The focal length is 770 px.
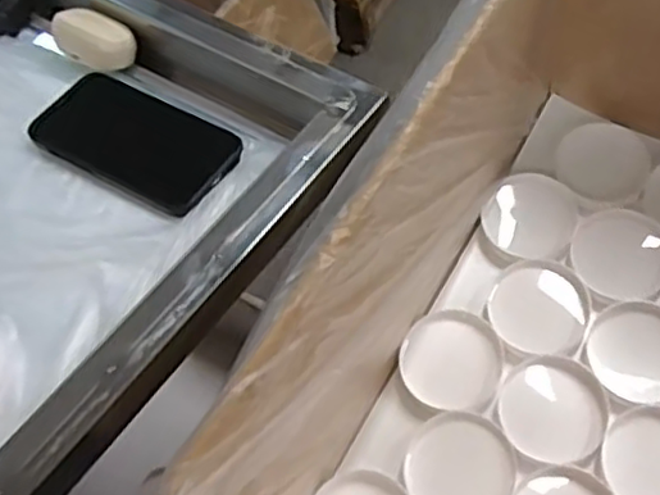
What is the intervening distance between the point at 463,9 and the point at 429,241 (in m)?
0.160

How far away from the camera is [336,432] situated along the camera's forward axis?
0.536 meters

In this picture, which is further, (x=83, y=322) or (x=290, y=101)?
(x=290, y=101)

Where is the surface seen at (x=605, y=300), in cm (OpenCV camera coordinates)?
(21.1, 4.1, 57.2)

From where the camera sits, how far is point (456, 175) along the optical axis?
521 millimetres

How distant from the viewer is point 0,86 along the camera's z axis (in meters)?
0.618

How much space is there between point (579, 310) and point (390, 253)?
0.639ft

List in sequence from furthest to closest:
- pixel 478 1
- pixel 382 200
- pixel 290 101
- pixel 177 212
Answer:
pixel 290 101, pixel 177 212, pixel 478 1, pixel 382 200

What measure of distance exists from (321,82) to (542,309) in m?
0.242

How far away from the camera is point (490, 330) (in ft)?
1.902

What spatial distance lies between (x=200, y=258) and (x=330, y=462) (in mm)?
185

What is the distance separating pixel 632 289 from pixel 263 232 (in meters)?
0.299

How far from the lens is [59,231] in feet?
1.776

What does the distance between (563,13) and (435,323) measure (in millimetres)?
257

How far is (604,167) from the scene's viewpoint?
62.2 centimetres

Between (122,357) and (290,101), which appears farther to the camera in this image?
(290,101)

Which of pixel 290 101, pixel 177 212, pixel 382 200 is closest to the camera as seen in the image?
pixel 382 200

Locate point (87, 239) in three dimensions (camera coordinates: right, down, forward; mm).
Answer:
(-159, -7, 535)

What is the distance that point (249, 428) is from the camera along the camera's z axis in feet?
1.276

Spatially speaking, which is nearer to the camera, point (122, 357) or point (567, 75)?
point (122, 357)

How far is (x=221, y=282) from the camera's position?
46.5 centimetres

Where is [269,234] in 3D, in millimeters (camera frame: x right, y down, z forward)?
(-36, -9, 486)

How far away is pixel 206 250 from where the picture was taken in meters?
0.473
